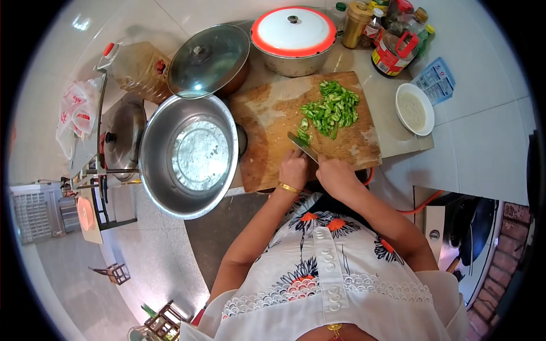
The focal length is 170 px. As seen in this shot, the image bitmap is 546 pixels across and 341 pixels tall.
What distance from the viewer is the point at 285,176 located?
38.9 centimetres

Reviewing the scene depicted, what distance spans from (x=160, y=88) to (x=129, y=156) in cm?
24.7

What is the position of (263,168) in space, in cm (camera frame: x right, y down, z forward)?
(-3.1, -1.5, 46.1)

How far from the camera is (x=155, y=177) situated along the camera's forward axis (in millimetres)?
473

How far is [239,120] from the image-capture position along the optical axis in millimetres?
465

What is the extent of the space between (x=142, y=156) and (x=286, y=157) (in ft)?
1.43

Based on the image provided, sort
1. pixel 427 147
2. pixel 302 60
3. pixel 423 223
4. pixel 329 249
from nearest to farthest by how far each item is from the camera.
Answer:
1. pixel 329 249
2. pixel 302 60
3. pixel 427 147
4. pixel 423 223

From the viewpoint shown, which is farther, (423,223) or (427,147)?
(423,223)

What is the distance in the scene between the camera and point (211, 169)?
488 mm

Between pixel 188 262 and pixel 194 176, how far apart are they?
47.10 inches

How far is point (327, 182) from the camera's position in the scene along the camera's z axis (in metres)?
0.33

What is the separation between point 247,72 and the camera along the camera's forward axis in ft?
1.53

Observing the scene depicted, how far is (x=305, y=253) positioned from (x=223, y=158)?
0.35 meters

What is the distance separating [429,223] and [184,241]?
5.551 ft

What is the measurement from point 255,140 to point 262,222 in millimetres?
224

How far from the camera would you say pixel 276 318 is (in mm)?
154

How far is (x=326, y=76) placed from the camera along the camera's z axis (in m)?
0.43

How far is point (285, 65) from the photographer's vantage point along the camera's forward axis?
38.6cm

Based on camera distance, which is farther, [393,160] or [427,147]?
[393,160]

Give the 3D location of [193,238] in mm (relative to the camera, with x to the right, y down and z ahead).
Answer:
(-660, 526, 1242)

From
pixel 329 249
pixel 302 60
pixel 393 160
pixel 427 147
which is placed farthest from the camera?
pixel 393 160

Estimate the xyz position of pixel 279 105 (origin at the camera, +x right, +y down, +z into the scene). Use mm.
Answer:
(14, -187, 451)

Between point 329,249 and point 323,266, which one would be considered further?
point 329,249
